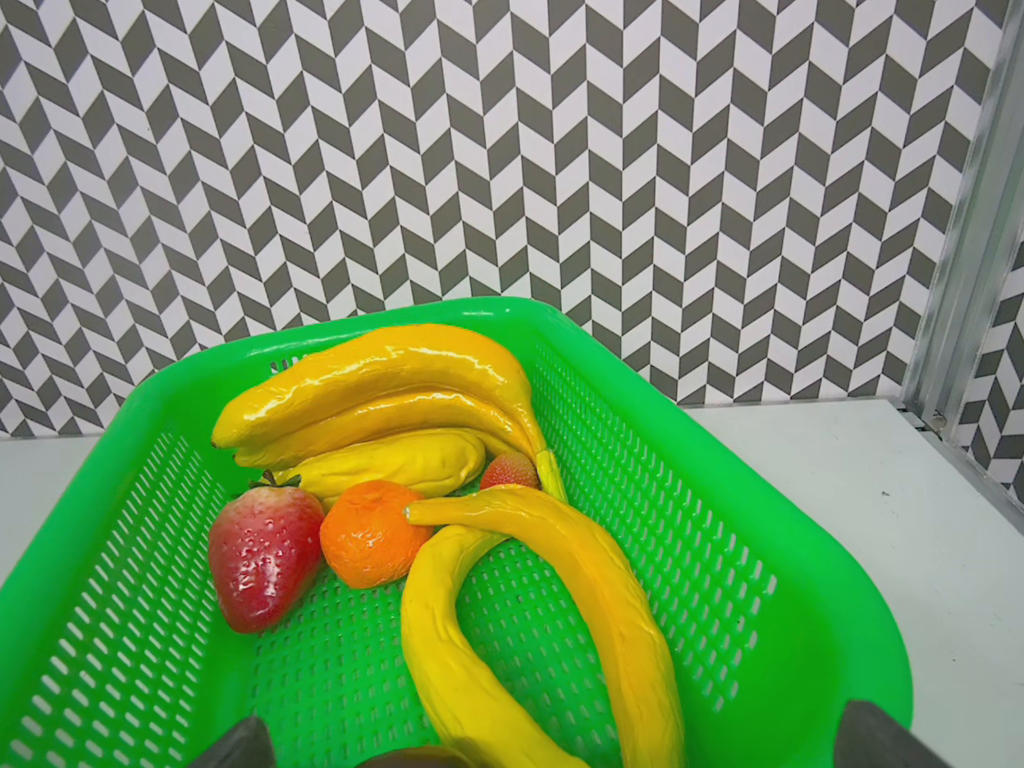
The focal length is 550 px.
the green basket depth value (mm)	198
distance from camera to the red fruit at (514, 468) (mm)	324
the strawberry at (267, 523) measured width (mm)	57
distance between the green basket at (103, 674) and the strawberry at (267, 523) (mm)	97
